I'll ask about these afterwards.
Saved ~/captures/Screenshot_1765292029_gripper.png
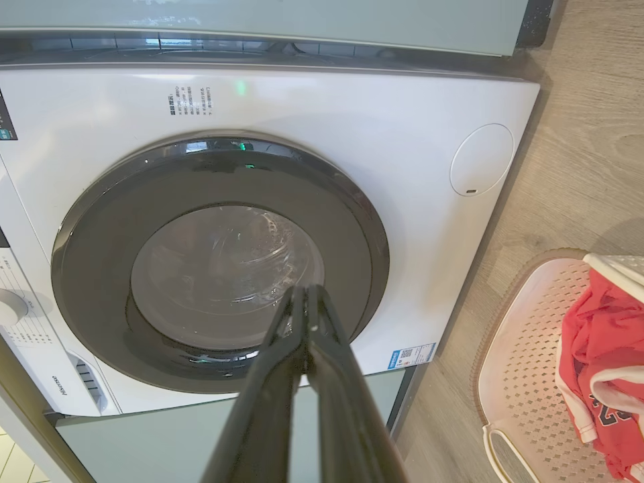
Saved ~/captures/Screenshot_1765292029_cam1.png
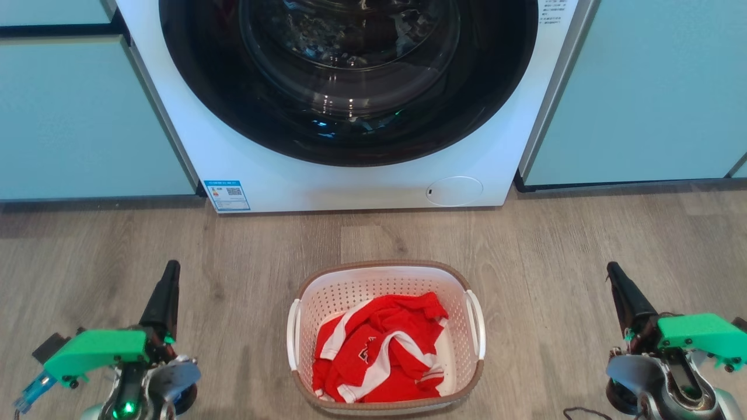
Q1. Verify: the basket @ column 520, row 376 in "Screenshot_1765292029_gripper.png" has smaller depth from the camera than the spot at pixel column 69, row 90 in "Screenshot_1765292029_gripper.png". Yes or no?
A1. no

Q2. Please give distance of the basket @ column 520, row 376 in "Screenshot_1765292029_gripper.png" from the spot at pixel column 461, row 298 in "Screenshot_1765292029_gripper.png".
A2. around 25.3 cm

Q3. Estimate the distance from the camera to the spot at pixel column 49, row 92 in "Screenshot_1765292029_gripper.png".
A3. around 33.7 cm

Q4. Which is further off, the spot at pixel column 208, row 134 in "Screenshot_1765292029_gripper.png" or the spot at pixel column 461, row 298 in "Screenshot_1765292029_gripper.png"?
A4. the spot at pixel column 461, row 298 in "Screenshot_1765292029_gripper.png"

